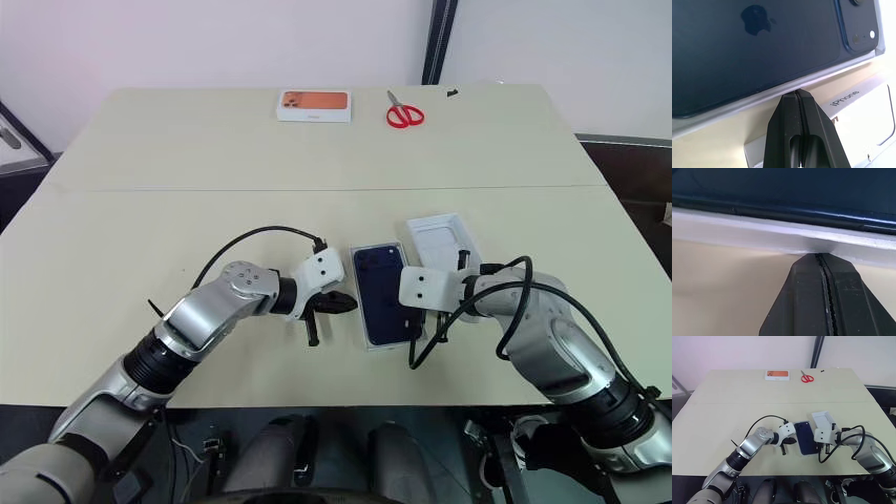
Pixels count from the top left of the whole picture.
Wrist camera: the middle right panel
> If I drew a straight line from the shallow white cardboard box at (774, 233) to the spot at (687, 212), how long would it be, in metres? Round it. Tell me briefly.
About 0.03 m apart.
> Which is farther out, the spot at (825, 333) or the spot at (741, 197)? Tell me briefly.
Looks like the spot at (741, 197).
> I need the actual distance from the spot at (823, 217) to the spot at (736, 237), not the on-screen one. (in metres) Round it. Tell me briefly.
Around 0.03 m.
> What distance separates the shallow white cardboard box at (774, 233) from the camera, in metres? Round it. Tell me briefly.
Looks like 0.09 m.
> Estimate, in the real 3D scene, the distance from the spot at (825, 333) to the spot at (741, 197). (in metres) Round it. Tell me briefly.
~0.05 m
> Estimate how far from the lens the spot at (687, 212) is. (in metres) Round it. Tell me briefly.
The camera is 0.09 m from the spot at (687, 212).
